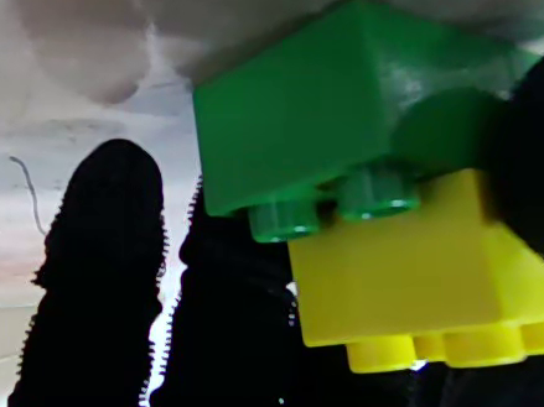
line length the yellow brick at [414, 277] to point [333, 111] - 23 millimetres.
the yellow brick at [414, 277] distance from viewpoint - 87 millimetres.
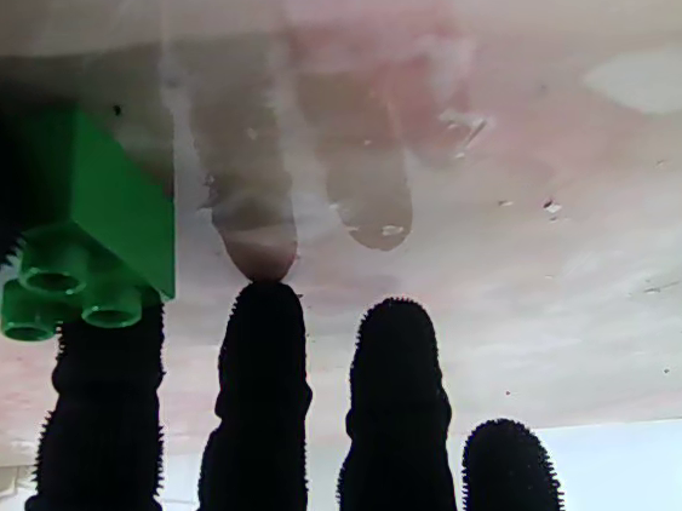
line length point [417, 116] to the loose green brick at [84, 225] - 55 millimetres.
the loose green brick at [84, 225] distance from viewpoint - 90 millimetres.
